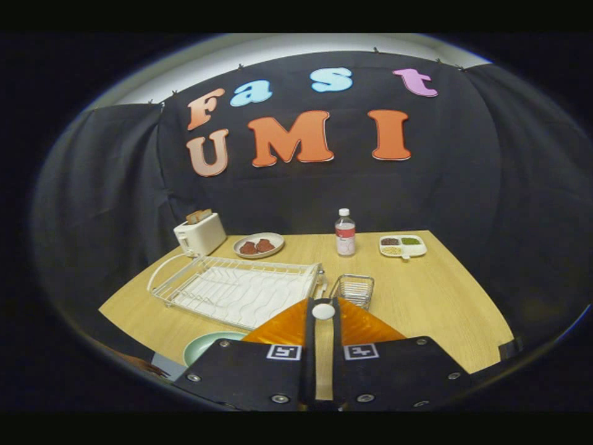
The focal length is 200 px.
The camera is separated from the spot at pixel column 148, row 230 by 95.2 cm.
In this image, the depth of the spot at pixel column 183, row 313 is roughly 42.3 cm.
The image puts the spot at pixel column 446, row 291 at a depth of 36.9 cm.
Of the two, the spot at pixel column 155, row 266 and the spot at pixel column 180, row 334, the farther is the spot at pixel column 155, row 266.
